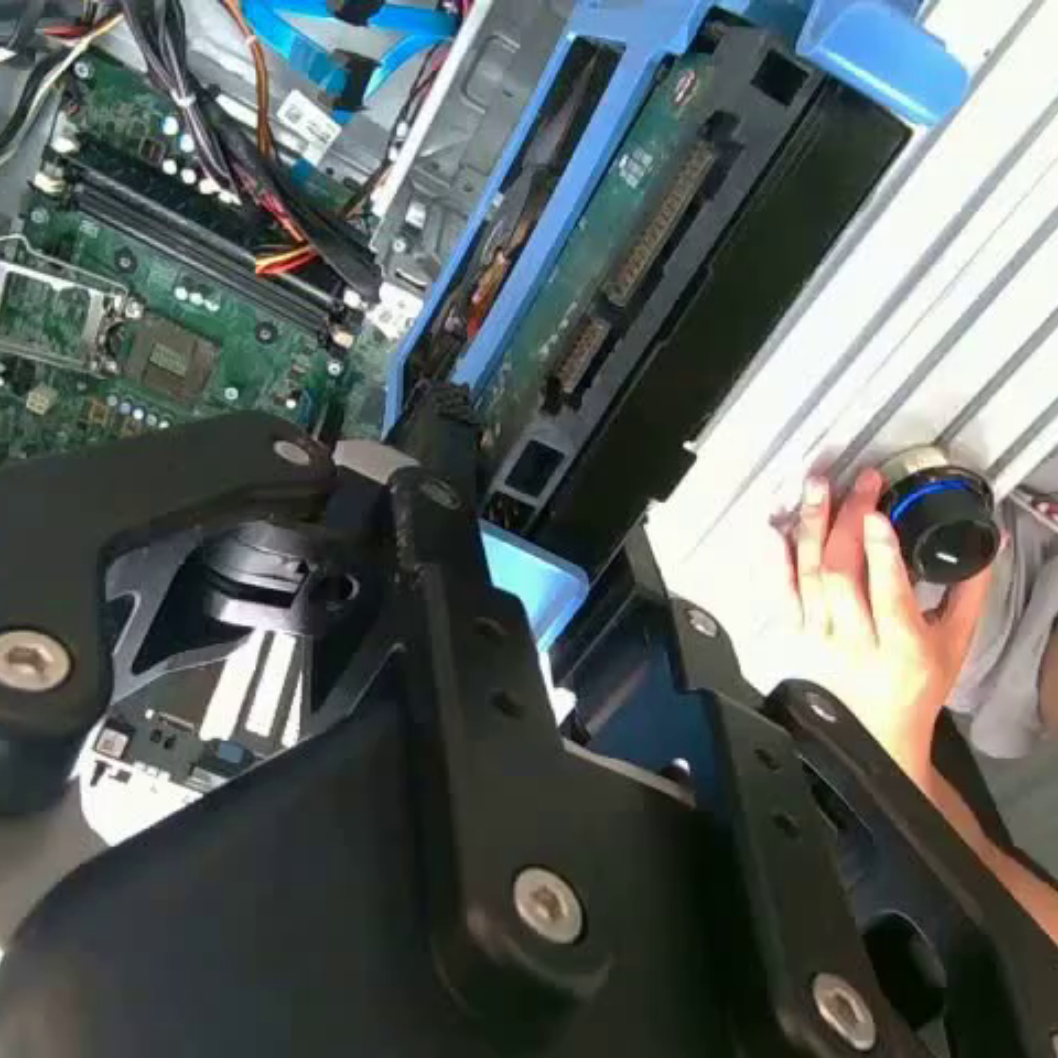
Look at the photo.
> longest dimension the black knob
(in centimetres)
I'd guess 7.6 cm.
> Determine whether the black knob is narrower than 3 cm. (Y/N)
N
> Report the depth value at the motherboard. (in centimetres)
I'd estimate 44.3 cm.
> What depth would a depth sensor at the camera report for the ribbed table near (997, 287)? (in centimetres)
Roughly 44.2 cm from the viewpoint.
